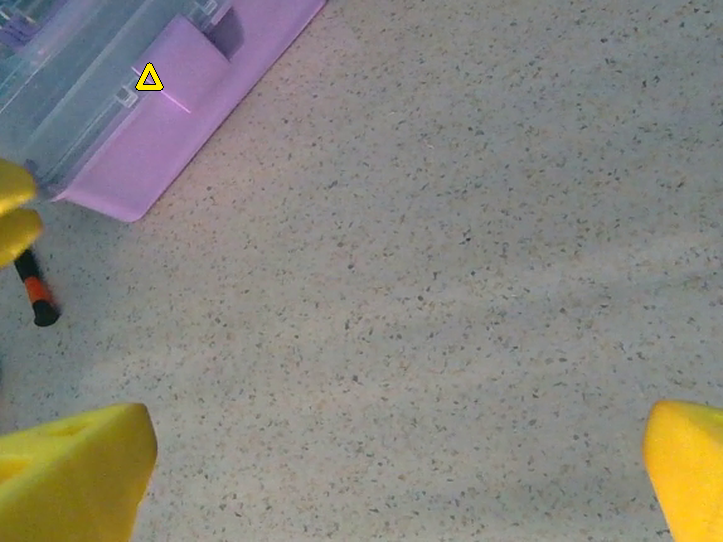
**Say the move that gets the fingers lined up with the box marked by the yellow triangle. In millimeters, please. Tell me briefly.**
Just 158 mm to the left and 30 mm up.

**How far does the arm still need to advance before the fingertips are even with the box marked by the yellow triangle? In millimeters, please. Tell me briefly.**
263 mm from the fingertips.

